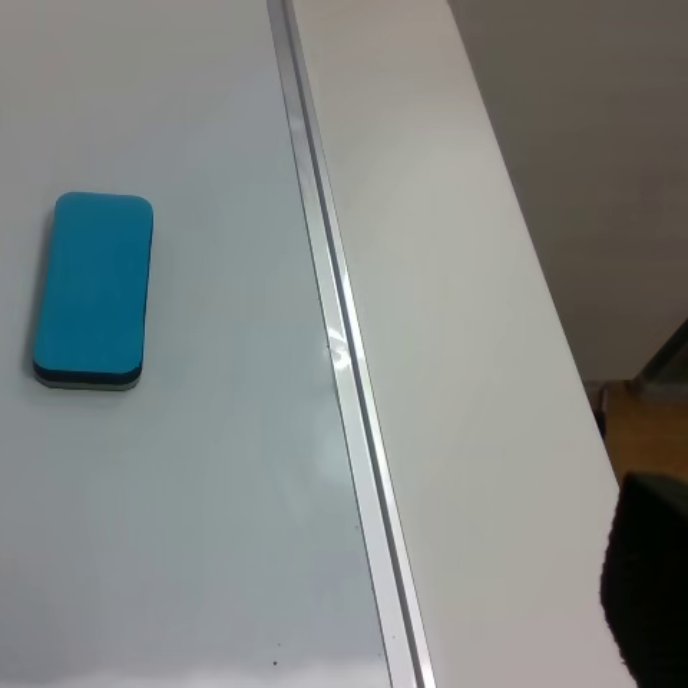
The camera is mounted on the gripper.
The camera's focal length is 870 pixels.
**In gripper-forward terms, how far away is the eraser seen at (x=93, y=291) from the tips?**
Around 32 centimetres forward.

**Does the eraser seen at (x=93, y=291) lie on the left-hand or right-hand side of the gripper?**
Left.

